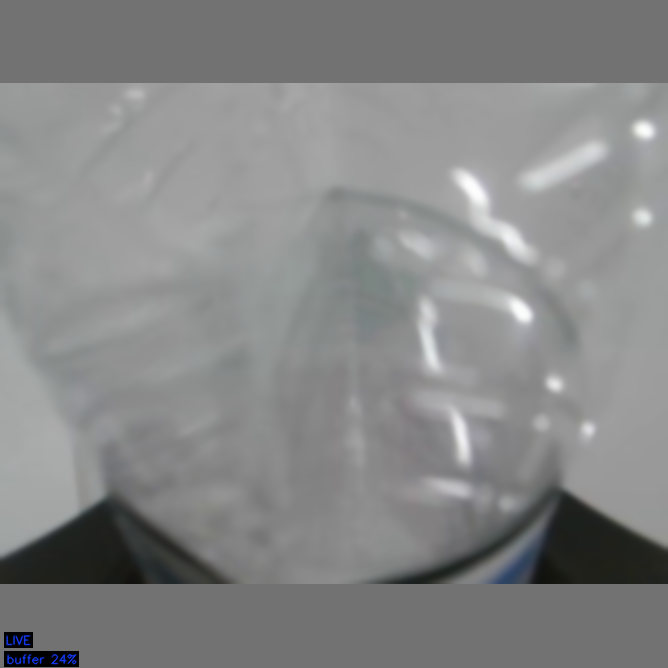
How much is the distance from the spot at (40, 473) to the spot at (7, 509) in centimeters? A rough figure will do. Around 3 cm.
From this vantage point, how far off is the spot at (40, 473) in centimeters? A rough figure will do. Around 35 cm.
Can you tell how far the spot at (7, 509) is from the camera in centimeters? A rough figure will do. Around 36 cm.
